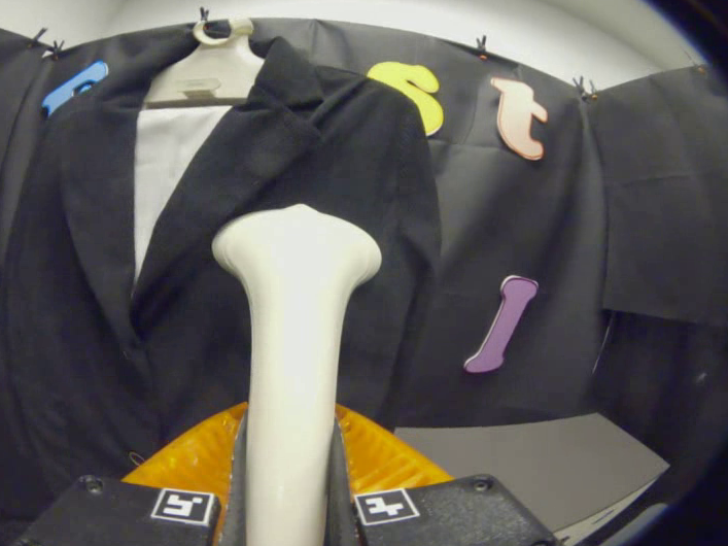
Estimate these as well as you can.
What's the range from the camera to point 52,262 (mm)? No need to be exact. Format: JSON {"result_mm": 183}
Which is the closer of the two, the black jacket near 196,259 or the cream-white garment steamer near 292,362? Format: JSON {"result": "cream-white garment steamer"}
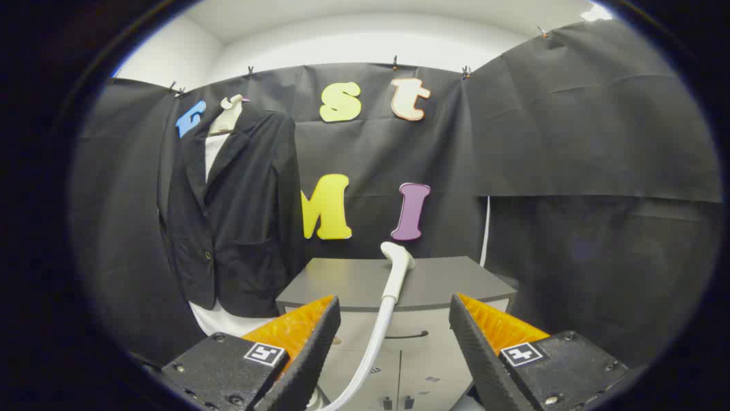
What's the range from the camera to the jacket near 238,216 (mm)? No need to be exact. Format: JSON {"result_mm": 484}
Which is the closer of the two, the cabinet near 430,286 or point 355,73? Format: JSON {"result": "cabinet near 430,286"}
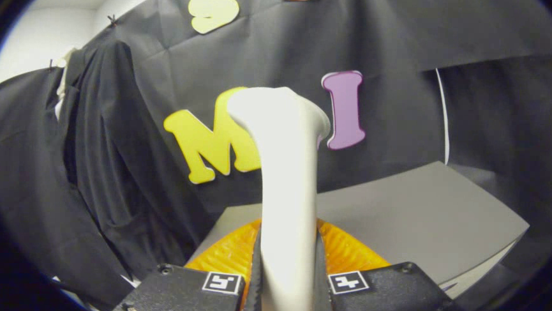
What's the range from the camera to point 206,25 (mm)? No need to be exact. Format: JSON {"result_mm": 587}
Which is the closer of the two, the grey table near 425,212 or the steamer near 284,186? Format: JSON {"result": "steamer"}
